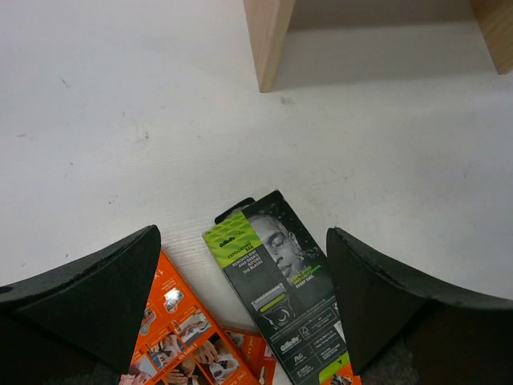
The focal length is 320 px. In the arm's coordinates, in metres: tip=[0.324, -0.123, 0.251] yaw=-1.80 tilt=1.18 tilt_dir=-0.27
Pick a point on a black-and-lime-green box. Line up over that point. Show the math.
Black-and-lime-green box: pixel (271, 261)
Where the gripper would land: (231, 264)
Error right in the picture ~ 0.039 m
Error up in the picture ~ 0.003 m
Picture right, in the arm's axes = (cos(yaw), sin(yaw)) = (cos(-1.80), sin(-1.80)) = (-0.227, -0.974)
Picture up, in the arm's axes = (-sin(yaw), cos(yaw)) = (0.974, -0.227)
Move = error right * picture right + error up * picture up = 0.039 * (-0.227, -0.974) + 0.003 * (0.974, -0.227) = (-0.006, -0.039) m
Target = tip + move = (0.324, -0.123) + (-0.006, -0.039) = (0.318, -0.162) m
Distance to move = sqrt((-0.006)**2 + (-0.039)**2) = 0.039 m
Lined up to begin with (within 0.02 m)? 0.039 >= 0.02, so no
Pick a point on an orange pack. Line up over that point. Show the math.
Orange pack: pixel (182, 346)
Where the gripper would land: (231, 264)
Error right in the picture ~ -0.044 m
Error up in the picture ~ -0.079 m
Picture right, in the arm's axes = (cos(yaw), sin(yaw)) = (cos(-1.80), sin(-1.80)) = (-0.227, -0.974)
Picture up, in the arm's axes = (-sin(yaw), cos(yaw)) = (0.974, -0.227)
Move = error right * picture right + error up * picture up = -0.044 * (-0.227, -0.974) + (-0.079) * (0.974, -0.227) = (-0.067, 0.061) m
Target = tip + move = (0.324, -0.123) + (-0.067, 0.061) = (0.257, -0.062) m
Distance to move = sqrt((-0.067)**2 + 0.061**2) = 0.091 m
Lined up to begin with (within 0.02 m)? 0.091 >= 0.02, so no
